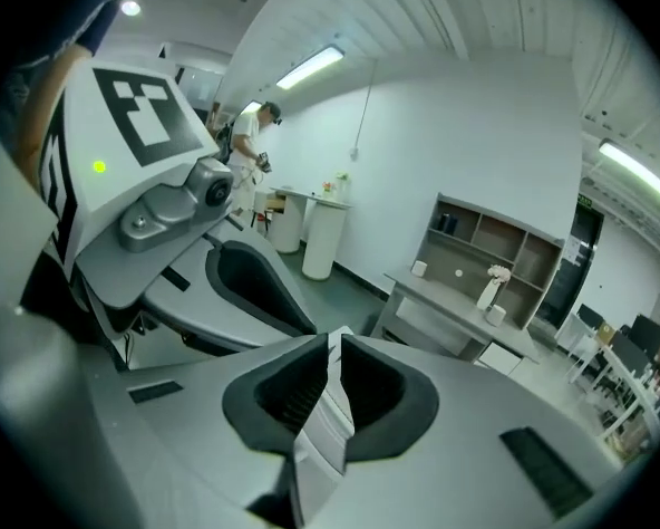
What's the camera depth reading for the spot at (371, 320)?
126 centimetres.
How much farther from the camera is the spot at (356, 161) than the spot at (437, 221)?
50 centimetres.
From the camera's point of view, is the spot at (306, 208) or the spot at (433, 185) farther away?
The spot at (306, 208).
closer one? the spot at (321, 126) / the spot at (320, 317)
The spot at (320, 317).
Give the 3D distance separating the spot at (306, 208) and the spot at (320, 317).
129 centimetres.
